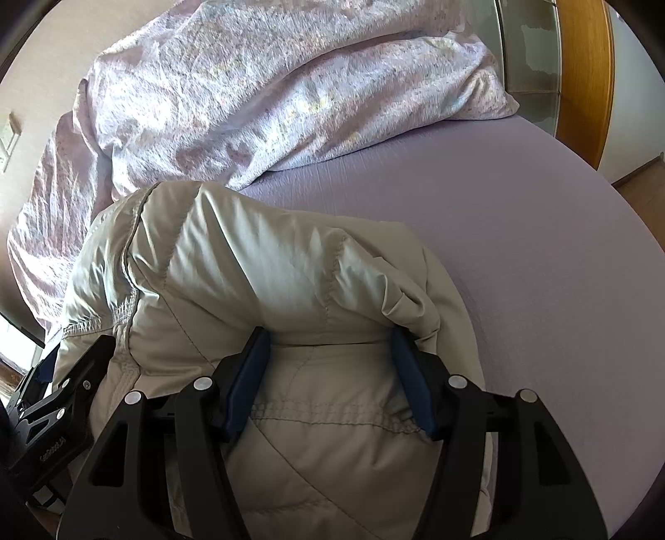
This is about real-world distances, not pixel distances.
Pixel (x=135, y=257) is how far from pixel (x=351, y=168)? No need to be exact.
21 centimeters
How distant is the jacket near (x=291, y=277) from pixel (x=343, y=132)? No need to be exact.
21 centimeters
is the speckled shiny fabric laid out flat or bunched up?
bunched up
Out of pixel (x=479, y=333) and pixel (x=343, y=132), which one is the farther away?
pixel (x=343, y=132)
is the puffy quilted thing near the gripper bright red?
no, it's beige
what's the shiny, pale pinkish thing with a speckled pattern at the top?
a piece of crumpled fabric
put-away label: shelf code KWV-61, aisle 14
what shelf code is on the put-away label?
KWV-61
